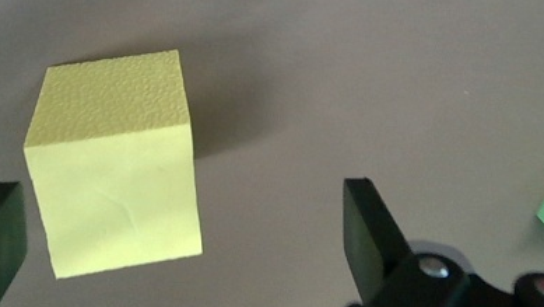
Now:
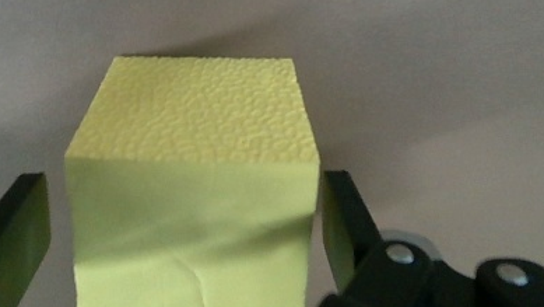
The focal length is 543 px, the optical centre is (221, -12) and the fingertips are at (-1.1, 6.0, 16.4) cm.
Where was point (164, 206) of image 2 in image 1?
[95, 168]
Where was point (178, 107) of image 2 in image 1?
[97, 99]
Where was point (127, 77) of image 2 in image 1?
[59, 83]
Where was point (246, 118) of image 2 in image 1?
[144, 100]
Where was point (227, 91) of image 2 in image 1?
[131, 82]
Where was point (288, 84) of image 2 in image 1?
[174, 70]
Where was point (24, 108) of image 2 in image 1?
out of view
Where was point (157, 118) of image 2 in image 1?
[83, 110]
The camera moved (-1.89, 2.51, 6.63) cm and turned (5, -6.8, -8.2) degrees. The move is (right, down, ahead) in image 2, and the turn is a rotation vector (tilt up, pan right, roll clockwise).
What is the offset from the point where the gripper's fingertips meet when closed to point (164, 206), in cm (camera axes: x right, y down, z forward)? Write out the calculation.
Match in image 1: (95, 168)
Lens distortion: small
Corrected for the turn = (95, 168) rotated by (-5, 6.8, 8.2) degrees = (131, 202)
Disparity in x = 131 - 164 = -33 px
Pixels from centre = 131 - 221 = -90 px
Depth = (focal length * move right - pixels from centre * move ahead) / disparity = (543 * (-1.89) - (-90) * 6.63) / (-33) = (-1026.27 - (-596.7)) / (-33) = -429.57 / (-33) = 13.0 cm
Right of the camera = (x - centre x) * depth / focal length = (164 - 221) * 13.0 / 543 = -1.4 cm
Down from the camera = (y - centre y) * depth / focal length = (206 - (-12)) * 13.0 / 543 = 5.2 cm
Offset = (right, down, depth) - fingertips = (-1.4, 5.2, 13.0) - (-1.1, 6.0, 16.4) = (-0.3, -0.8, -3.4) cm
Between the fingers? maybe
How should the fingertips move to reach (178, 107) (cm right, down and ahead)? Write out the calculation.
Match in image 1: (97, 99)
Lens distortion: small
Corrected for the turn = (97, 99) rotated by (-5, 6.8, 8.2) degrees = (144, 132)
Disparity in x = 144 - 178 = -34 px
Pixels from centre = 144 - 221 = -77 px
Depth = (focal length * move right - pixels from centre * move ahead) / disparity = (543 * (-1.89) - (-77) * 6.63) / (-34) = (-1026.27 - (-510.51)) / (-34) = -515.76 / (-34) = 15.2 cm
Right of the camera = (x - centre x) * depth / focal length = (178 - 221) * 15.2 / 543 = -1.2 cm
Down from the camera = (y - centre y) * depth / focal length = (107 - (-12)) * 15.2 / 543 = 3.3 cm
Offset = (right, down, depth) - fingertips = (-1.2, 3.3, 15.2) - (-1.1, 6.0, 16.4) = (-0.1, -2.7, -1.2) cm
Between the fingers? no
